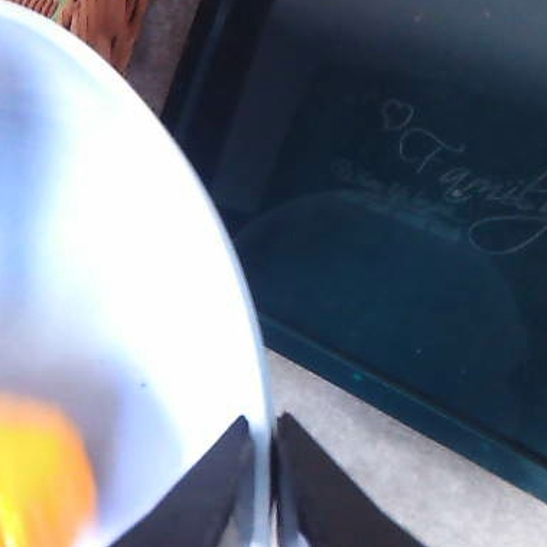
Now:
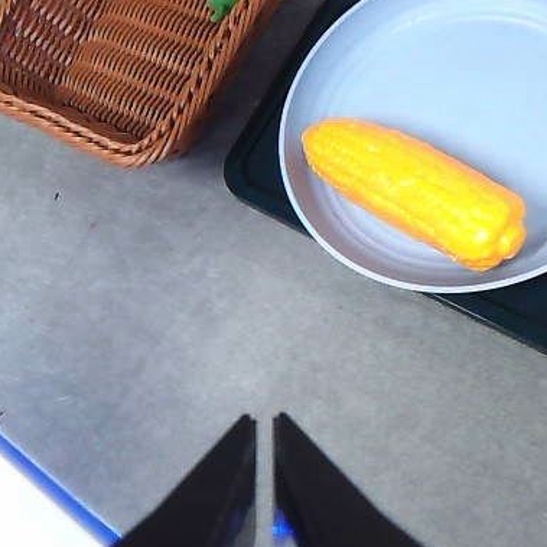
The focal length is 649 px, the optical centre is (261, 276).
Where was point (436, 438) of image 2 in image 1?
out of view
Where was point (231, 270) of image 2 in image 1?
hidden
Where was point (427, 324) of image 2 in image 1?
[431, 477]
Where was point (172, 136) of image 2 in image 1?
hidden
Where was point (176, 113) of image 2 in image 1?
hidden
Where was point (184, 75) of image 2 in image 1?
hidden
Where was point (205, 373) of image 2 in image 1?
hidden
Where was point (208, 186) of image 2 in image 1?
hidden
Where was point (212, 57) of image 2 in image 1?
hidden
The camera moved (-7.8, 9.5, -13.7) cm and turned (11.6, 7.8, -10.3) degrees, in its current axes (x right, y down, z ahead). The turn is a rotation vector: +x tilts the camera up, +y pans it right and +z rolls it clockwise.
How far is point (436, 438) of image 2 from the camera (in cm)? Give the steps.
Match in image 1: out of view, so can't triangulate
Depth ≈ 33.0 cm
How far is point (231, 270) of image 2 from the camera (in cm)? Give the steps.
Match in image 1: hidden, so can't triangulate
Depth ≈ 40.0 cm
